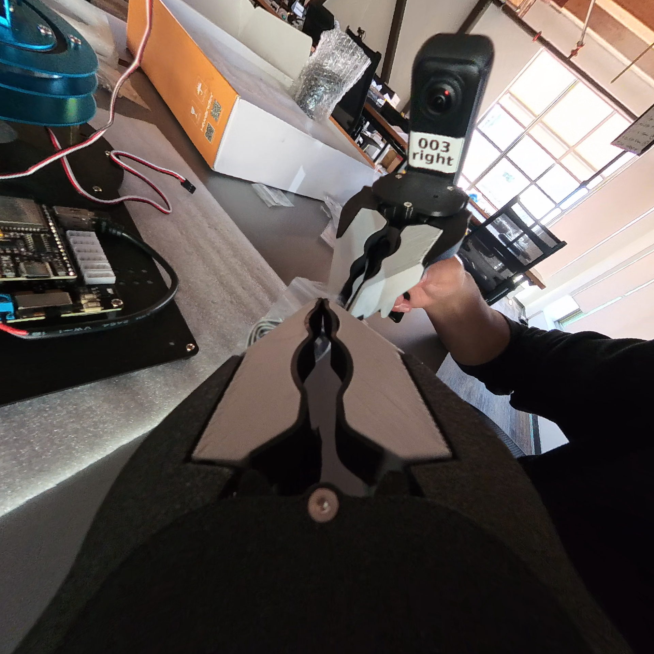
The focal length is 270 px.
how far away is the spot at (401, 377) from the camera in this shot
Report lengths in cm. 9 cm
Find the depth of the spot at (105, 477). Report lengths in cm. 13 cm
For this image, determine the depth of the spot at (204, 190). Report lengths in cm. 30 cm
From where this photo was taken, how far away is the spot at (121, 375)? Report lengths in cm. 15 cm
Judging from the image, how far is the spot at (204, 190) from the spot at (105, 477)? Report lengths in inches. 11 in
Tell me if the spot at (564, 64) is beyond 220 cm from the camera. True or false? True
